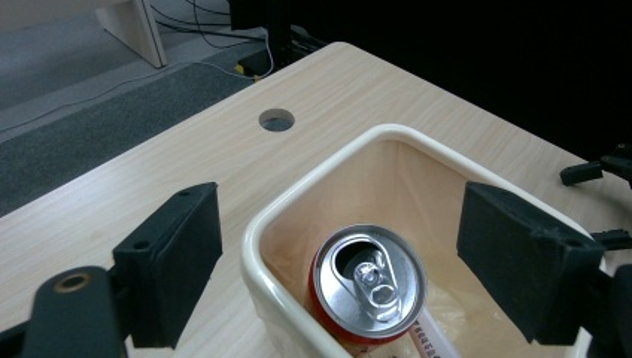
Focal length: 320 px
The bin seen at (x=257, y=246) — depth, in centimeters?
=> Roughly 16.0 cm from the viewpoint.
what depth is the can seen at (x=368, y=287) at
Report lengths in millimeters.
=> It's roughly 152 mm from the lens.
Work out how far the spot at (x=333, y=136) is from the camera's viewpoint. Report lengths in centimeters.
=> It's roughly 44.0 cm from the lens.
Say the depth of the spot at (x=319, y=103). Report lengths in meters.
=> 0.484 m or so.
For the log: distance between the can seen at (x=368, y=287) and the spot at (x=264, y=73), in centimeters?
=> Close to 158.0 cm.
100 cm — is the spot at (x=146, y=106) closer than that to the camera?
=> no
